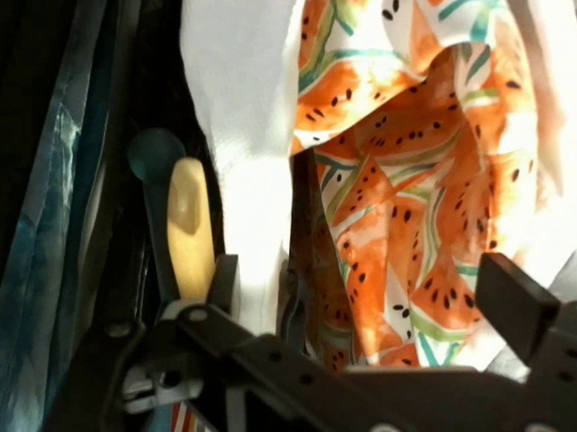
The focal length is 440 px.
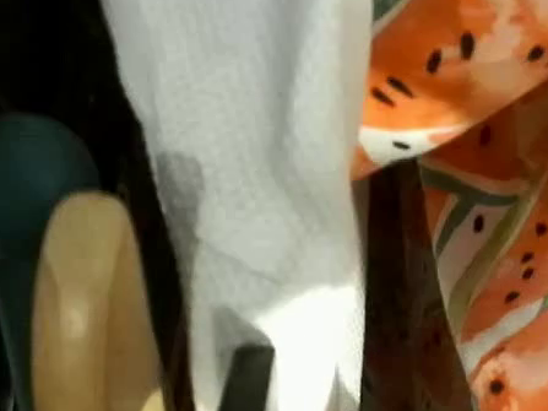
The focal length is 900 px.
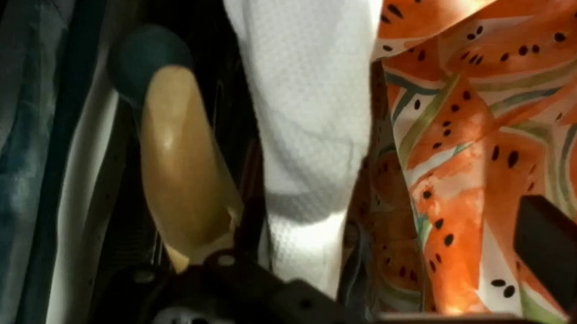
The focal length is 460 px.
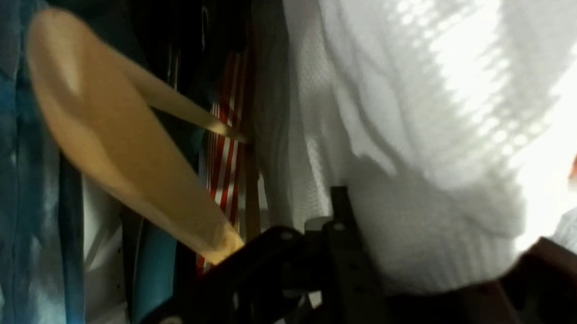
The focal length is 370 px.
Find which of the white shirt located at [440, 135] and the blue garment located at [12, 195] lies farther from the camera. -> The blue garment
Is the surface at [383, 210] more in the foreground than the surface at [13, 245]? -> Yes
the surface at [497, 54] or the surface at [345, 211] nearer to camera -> The surface at [497, 54]
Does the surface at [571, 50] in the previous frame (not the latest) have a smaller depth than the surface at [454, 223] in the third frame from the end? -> Yes
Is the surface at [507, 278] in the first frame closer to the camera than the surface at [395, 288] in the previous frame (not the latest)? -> Yes
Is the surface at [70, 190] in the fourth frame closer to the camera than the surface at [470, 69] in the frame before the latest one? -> Yes
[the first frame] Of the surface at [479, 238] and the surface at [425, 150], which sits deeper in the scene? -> The surface at [425, 150]
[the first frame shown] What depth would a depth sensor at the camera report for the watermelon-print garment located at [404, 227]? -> 30.6 cm
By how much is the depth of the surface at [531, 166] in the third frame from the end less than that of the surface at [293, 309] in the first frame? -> 4.4 cm
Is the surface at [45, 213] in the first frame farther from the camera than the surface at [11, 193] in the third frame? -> Yes
